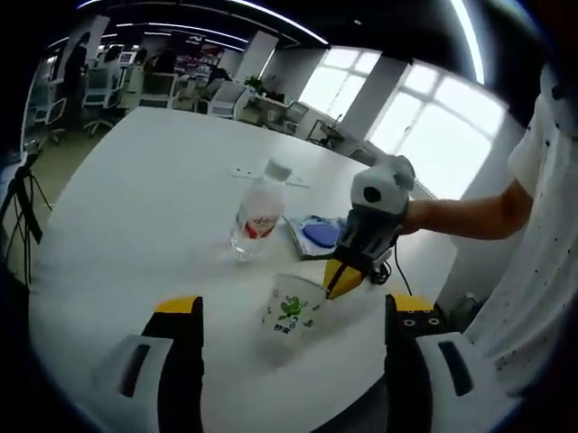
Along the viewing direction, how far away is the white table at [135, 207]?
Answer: Around 26cm.
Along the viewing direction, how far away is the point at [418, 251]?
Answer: Around 71cm.
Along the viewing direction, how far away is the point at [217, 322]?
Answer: Around 21cm.
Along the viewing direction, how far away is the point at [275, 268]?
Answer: Around 33cm.
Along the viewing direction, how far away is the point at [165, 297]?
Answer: Around 19cm.
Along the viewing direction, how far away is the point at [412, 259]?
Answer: Around 61cm.
